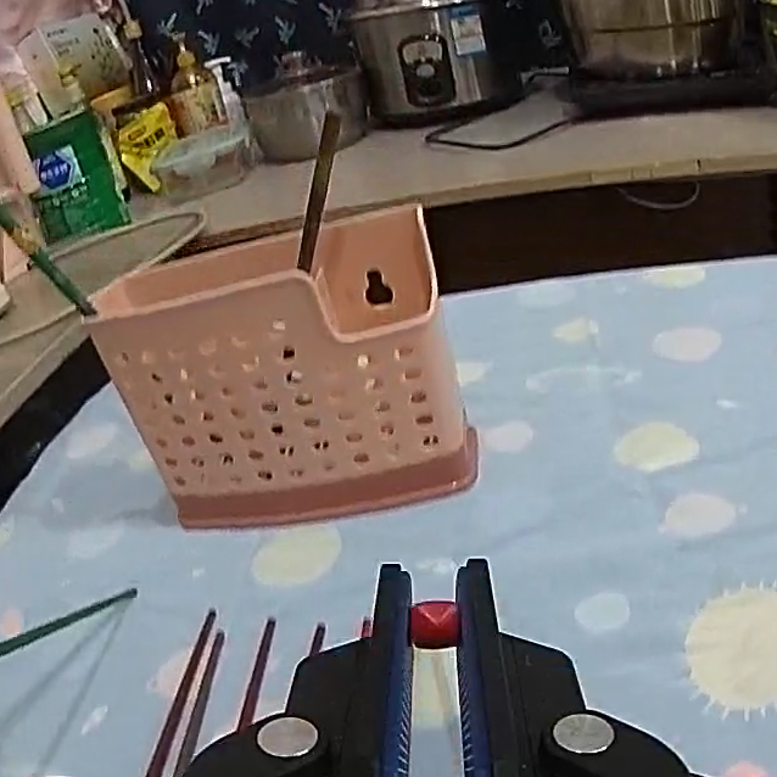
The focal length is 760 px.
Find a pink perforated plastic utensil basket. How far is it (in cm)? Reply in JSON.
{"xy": [279, 395], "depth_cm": 38.2}
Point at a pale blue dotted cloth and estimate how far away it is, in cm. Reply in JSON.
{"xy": [745, 488], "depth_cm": 35.6}
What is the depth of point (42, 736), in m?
0.317
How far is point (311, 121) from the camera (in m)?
1.024
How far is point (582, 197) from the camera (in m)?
0.853
